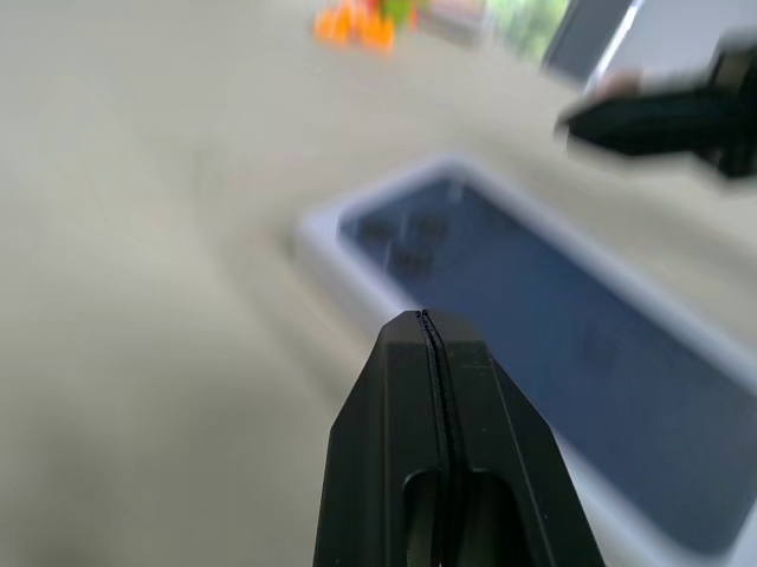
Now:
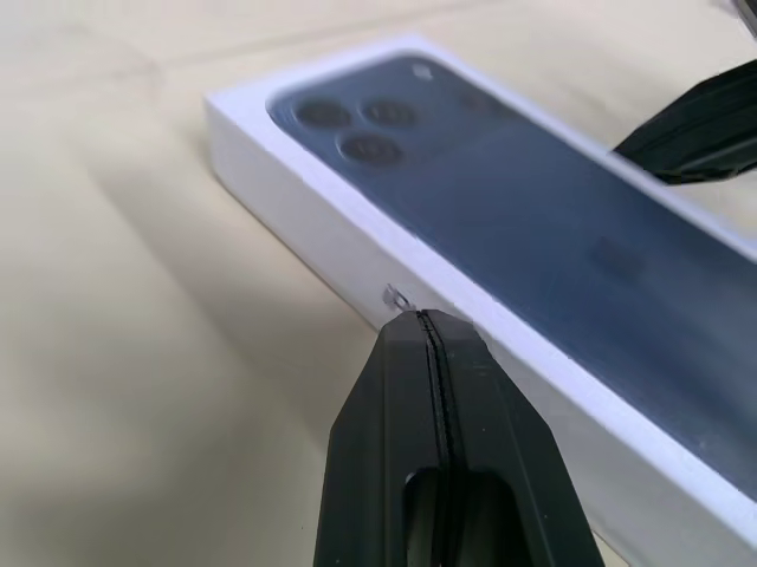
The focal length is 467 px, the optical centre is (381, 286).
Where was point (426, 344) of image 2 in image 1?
on the gripper
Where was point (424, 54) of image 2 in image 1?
[466, 170]
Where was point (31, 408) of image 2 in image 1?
[201, 379]
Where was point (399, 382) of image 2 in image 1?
on the gripper
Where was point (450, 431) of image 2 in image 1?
on the gripper
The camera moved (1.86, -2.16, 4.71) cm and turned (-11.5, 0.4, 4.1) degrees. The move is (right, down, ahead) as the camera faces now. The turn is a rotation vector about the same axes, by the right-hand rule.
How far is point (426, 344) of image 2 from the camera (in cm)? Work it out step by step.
In image 1: it moves with the camera, so can't triangulate
Estimated depth ≈ 7.7 cm
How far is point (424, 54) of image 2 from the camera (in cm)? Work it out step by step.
In image 1: (466, 170)
Lens distortion: small
Corrected for the turn = (466, 170) rotated by (11.5, -0.4, -4.1) degrees = (456, 58)
Disparity in x = 456 - 424 = 32 px
Pixels from centre = 456 - 381 = 75 px
Depth = (focal length × move right - pixels from centre × move ahead) / disparity = (467 × 1.86 - 75 × 4.71) / 32 = (868.62 - 353.25) / 32 = 515.37 / 32 = 16.1 cm
